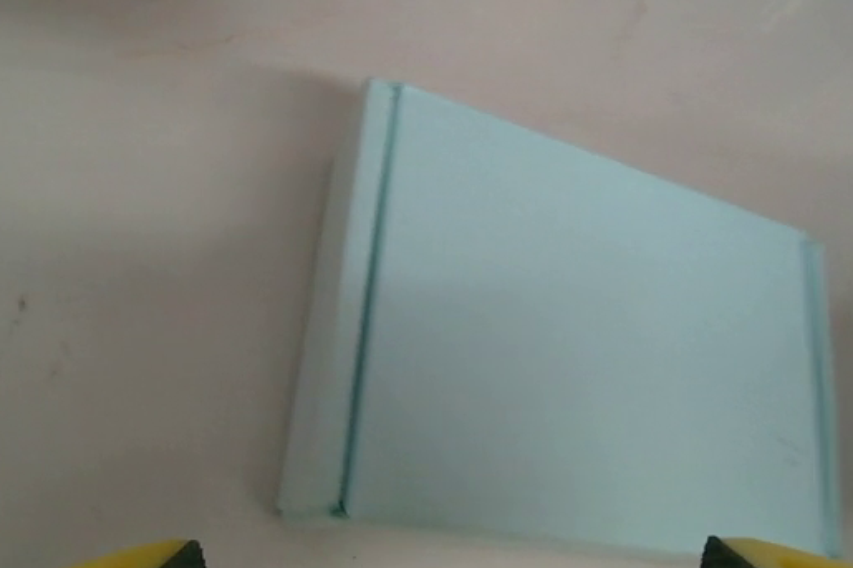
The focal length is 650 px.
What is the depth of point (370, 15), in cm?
20.5
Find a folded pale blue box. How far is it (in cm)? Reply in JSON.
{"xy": [575, 383], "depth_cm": 15.5}
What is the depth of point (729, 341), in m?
0.181
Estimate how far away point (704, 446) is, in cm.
16.8
